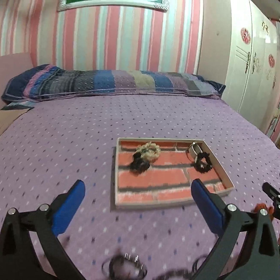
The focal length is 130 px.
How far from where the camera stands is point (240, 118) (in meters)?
0.875

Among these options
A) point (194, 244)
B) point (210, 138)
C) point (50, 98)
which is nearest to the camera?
point (194, 244)

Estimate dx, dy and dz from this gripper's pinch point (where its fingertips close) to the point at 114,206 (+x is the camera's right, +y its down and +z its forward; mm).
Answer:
(-56, 116, 145)

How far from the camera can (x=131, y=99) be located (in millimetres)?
901

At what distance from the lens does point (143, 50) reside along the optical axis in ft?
4.427

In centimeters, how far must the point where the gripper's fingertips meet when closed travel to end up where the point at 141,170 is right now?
23.3

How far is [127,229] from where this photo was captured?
22.9cm

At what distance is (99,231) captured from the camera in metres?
0.216

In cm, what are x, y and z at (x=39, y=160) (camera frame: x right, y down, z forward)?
(-34.3, 6.9, 35.4)

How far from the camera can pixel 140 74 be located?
1089mm

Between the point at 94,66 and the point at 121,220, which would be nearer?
the point at 121,220

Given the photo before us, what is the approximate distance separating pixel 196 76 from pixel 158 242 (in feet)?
5.593

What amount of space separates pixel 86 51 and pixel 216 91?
1540 millimetres

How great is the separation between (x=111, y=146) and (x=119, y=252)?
1.108ft

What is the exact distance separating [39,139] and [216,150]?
74.6 cm

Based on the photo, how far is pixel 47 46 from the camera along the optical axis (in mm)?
1027

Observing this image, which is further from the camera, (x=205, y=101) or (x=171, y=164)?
(x=205, y=101)

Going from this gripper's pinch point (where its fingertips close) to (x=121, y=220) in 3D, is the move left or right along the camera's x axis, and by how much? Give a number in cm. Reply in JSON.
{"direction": "left", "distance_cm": 3.6}

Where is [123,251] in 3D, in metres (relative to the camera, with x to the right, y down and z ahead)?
(-0.031, 0.215, 0.187)

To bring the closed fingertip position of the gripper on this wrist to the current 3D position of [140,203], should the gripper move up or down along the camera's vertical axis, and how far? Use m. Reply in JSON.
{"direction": "down", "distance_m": 0.097}

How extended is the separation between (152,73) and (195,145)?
102.3cm

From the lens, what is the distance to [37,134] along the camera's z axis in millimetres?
468

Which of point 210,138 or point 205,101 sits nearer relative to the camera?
point 210,138

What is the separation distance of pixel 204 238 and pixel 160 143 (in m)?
0.339

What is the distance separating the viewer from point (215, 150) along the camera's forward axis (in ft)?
1.588

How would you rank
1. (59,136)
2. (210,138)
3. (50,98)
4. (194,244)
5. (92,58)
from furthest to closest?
1. (92,58)
2. (50,98)
3. (210,138)
4. (59,136)
5. (194,244)

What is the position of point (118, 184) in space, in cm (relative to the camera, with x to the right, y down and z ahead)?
(-5.4, 11.5, 32.6)
